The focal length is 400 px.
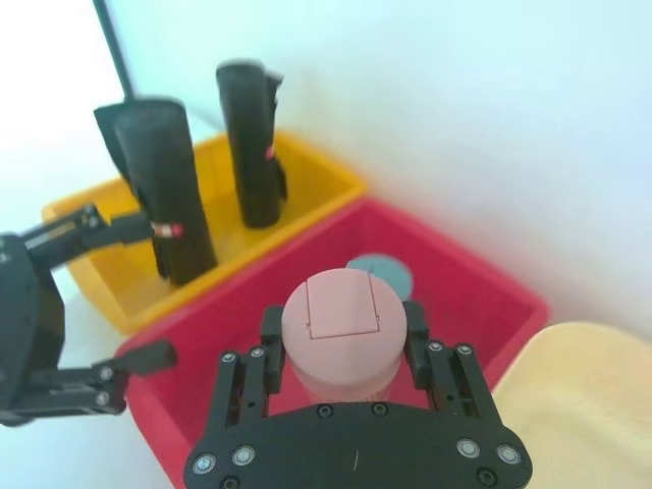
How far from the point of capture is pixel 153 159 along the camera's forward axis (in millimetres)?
265

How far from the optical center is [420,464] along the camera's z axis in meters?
0.097

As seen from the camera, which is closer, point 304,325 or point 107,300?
point 304,325

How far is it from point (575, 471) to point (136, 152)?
359mm

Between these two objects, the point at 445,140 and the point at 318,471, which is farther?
the point at 445,140

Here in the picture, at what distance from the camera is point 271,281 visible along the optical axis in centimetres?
31.2

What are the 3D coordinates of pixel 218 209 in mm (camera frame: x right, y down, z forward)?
(-120, -38, 438)

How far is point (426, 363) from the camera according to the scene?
5.57 inches

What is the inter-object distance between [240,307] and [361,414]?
20.3 centimetres

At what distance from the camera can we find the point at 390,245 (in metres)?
0.350

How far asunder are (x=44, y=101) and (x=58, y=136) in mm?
186

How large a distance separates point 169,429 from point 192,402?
7.9 cm

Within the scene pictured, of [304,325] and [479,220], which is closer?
[304,325]

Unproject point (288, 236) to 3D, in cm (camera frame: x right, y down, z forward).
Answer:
(-3.1, -0.6, 32.0)

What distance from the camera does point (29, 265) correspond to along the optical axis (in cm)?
17.6

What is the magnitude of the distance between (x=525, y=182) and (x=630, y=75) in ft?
0.297

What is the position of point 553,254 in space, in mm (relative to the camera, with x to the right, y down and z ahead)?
(171, 8, 301)

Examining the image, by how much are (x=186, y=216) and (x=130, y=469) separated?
17.9cm

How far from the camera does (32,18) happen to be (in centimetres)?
62.2

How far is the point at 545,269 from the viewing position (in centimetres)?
31.2

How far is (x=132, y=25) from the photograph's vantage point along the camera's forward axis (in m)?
0.647

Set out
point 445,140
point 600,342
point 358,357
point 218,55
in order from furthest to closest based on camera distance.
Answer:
point 218,55 → point 445,140 → point 600,342 → point 358,357

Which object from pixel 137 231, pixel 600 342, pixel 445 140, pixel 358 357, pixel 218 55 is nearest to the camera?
pixel 358 357
